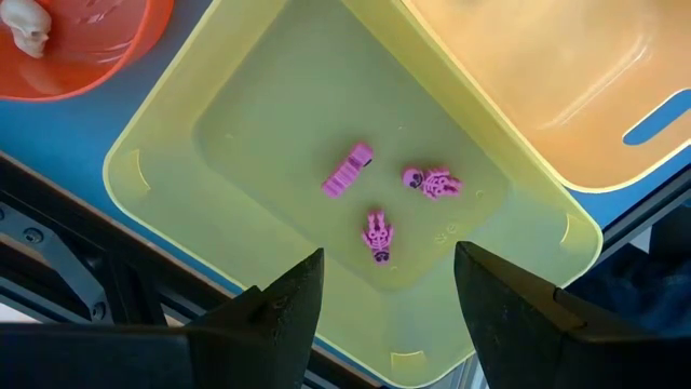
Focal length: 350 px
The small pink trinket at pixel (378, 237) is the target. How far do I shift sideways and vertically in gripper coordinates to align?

right 0.7 cm, then down 3.8 cm

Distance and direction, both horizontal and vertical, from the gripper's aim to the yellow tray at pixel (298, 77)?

left 3.7 cm, then up 5.2 cm

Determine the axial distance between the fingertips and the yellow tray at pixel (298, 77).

9.6 cm

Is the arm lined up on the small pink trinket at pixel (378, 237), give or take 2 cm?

no

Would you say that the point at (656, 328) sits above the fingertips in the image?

no

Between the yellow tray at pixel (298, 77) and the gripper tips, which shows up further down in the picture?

the gripper tips

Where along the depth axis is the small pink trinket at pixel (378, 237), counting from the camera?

20.9 cm

